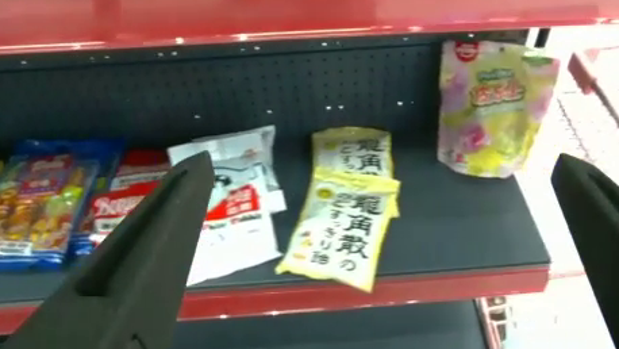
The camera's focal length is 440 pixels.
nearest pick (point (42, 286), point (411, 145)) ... Point (42, 286)
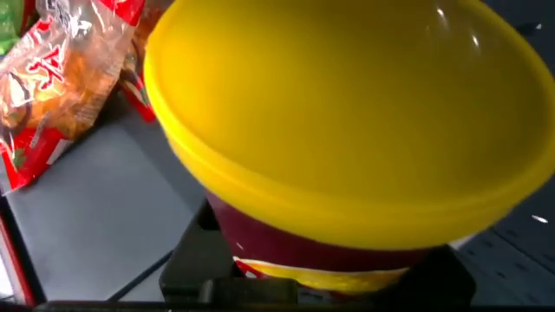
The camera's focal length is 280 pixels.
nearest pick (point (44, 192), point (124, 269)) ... Point (124, 269)
